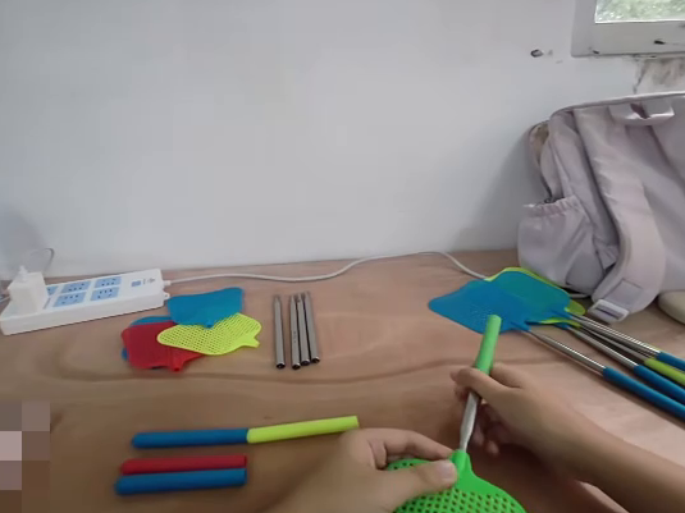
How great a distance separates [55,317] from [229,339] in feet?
0.804

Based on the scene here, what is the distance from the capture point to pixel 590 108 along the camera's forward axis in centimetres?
60.0

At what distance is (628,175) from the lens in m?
0.587

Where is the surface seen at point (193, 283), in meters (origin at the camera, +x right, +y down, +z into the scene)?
(-0.233, 0.052, 0.645)

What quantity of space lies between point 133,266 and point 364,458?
51.9 cm

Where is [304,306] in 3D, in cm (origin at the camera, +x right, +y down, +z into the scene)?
(-5.5, 8.4, 58.9)

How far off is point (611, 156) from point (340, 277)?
0.457 meters

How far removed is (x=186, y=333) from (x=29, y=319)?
0.215 meters

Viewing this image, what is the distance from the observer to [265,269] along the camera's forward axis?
0.687 metres

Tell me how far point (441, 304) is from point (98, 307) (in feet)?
1.504

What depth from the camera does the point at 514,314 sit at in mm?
560

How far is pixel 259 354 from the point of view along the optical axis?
1.624 ft

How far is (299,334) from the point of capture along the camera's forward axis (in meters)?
0.528

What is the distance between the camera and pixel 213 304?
593 millimetres

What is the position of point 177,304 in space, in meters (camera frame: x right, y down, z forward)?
(-0.234, 0.085, 0.594)

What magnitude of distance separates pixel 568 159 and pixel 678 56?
355mm

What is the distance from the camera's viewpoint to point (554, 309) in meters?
0.564

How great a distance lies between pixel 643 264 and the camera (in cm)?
54.3
